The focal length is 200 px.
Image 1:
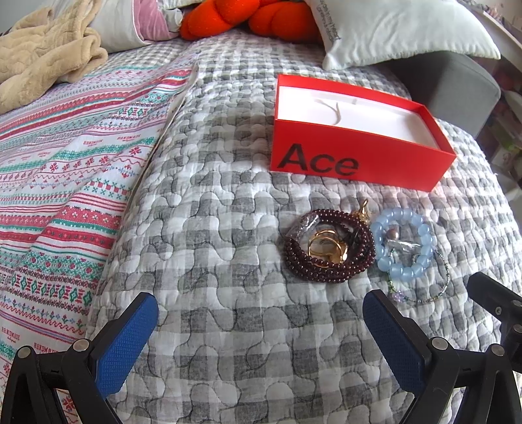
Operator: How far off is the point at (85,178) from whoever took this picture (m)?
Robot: Approximately 0.268 m.
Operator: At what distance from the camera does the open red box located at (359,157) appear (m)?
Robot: The camera is 0.195 m from the open red box located at (359,157).
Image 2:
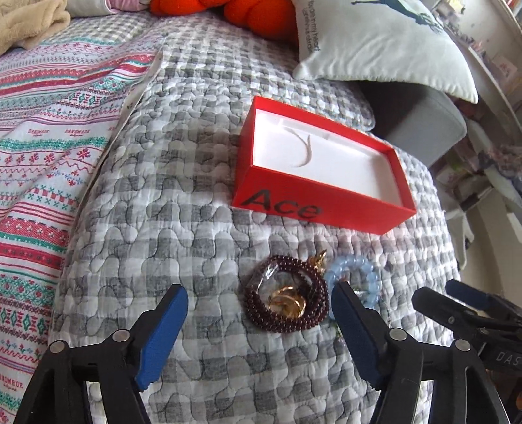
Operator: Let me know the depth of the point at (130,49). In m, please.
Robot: Looks like 0.311 m.
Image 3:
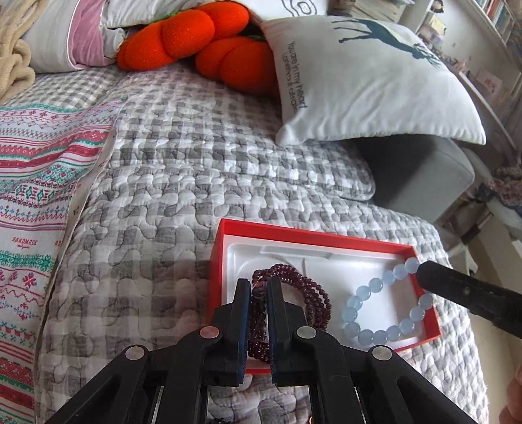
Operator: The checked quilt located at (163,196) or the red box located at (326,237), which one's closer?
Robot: Looks like the red box.
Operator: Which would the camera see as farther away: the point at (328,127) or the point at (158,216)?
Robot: The point at (328,127) is the farther one.
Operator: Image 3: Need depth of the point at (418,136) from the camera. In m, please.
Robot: That's 0.320 m.
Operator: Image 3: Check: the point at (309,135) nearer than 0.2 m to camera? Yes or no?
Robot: no
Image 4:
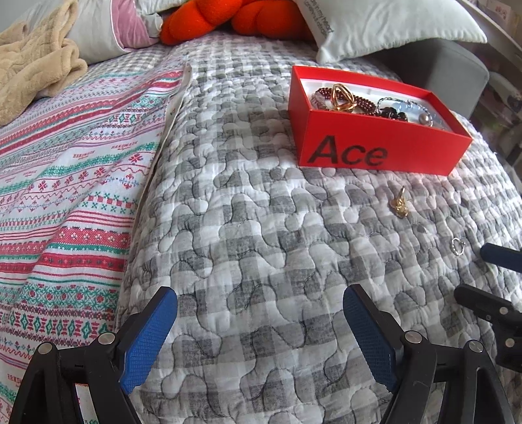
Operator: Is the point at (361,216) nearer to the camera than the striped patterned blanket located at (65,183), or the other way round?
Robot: It's the point at (361,216).
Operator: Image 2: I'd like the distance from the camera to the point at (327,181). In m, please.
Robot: 0.219 m or so.
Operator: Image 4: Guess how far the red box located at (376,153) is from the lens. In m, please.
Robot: Close to 0.190 m.
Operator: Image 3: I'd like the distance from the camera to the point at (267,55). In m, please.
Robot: The camera is 0.410 m from the point at (267,55).
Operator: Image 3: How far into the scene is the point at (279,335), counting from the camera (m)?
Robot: Approximately 0.076 m.
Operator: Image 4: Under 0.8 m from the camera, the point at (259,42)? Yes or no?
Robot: yes
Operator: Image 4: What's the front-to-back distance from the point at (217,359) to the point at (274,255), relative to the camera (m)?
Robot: The point at (274,255) is farther by 0.038 m.
